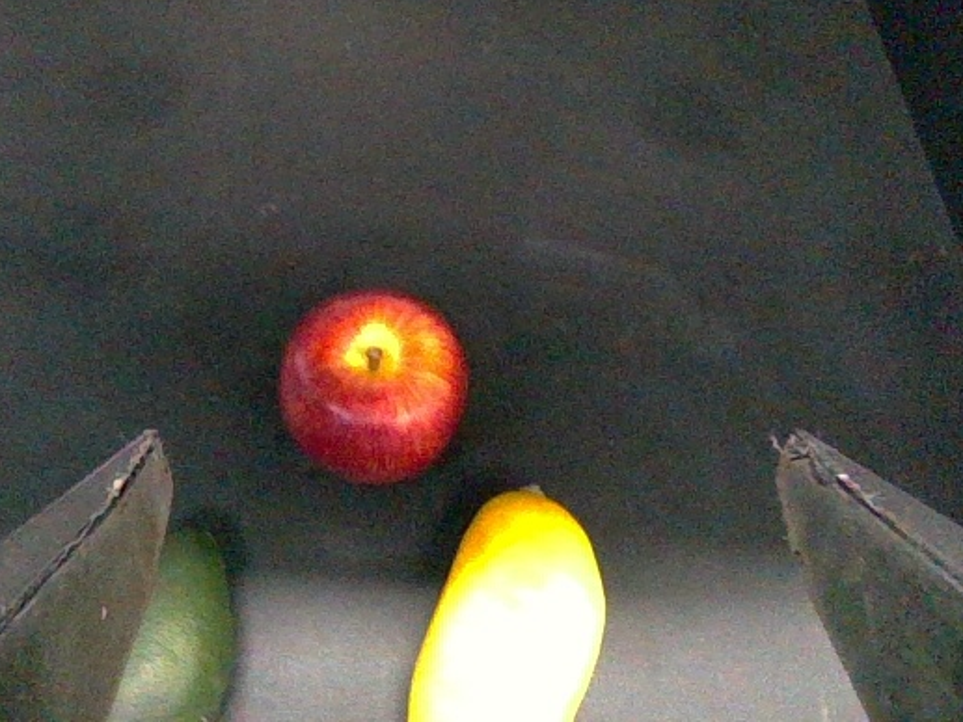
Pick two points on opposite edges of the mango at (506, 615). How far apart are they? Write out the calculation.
Physical span ≈ 5.9 cm
Endpoints: (440, 594), (600, 647)
Apparent span = √((600 - 440)² + (647 - 594)²) = 169 px
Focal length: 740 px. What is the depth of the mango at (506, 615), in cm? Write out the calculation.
Distance from the camera = focal length × physical span / apparent span = 740 × 5.9 / 169 = 25.8 cm
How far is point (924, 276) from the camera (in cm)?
38.1
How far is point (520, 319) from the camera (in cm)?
36.7
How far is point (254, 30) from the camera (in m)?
0.468
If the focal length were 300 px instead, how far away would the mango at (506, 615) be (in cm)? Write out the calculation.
Distance from the camera = focal length × physical span / apparent span = 300 × 5.9 / 169 = 10.5 cm
